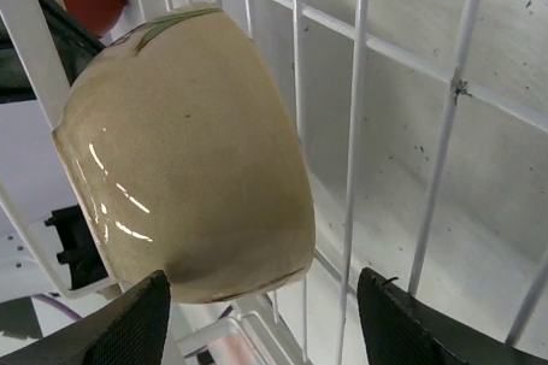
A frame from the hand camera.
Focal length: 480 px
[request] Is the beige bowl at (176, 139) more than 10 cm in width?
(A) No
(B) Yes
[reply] A
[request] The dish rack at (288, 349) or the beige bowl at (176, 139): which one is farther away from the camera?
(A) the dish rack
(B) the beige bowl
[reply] A
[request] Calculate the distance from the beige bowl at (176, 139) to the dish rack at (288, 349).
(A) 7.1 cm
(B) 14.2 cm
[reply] B
